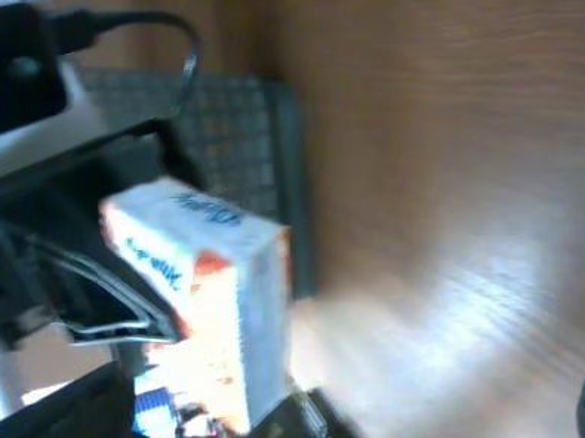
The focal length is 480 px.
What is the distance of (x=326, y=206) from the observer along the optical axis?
24.02 inches

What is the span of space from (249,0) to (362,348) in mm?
538

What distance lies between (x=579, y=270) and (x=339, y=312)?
0.401 meters

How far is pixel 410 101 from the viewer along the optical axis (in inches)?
15.43

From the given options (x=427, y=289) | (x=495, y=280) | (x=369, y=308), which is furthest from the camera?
(x=369, y=308)

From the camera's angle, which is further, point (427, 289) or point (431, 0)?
point (427, 289)

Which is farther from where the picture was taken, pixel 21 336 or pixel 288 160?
pixel 288 160

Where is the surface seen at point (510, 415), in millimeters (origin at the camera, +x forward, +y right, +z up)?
(346, 165, -149)

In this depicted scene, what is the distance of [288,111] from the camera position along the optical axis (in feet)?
2.108

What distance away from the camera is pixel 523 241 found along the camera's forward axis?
0.985 feet

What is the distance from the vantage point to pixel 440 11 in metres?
0.334

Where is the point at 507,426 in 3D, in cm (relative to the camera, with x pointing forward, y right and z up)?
(35.2, 16.5, -16.1)

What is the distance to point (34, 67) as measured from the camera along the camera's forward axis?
17.8 centimetres

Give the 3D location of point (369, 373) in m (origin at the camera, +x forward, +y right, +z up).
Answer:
(0.585, 0.096, -0.191)

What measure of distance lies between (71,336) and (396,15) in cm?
33.3

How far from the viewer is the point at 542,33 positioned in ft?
0.837

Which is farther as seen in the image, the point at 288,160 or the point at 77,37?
the point at 288,160

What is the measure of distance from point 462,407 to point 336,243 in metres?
0.256

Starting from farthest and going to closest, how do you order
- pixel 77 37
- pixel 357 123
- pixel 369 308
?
1. pixel 369 308
2. pixel 357 123
3. pixel 77 37

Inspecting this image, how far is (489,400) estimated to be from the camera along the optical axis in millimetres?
368

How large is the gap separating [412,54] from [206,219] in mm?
299

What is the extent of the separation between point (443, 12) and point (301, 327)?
592mm

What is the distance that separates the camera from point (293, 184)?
0.673m
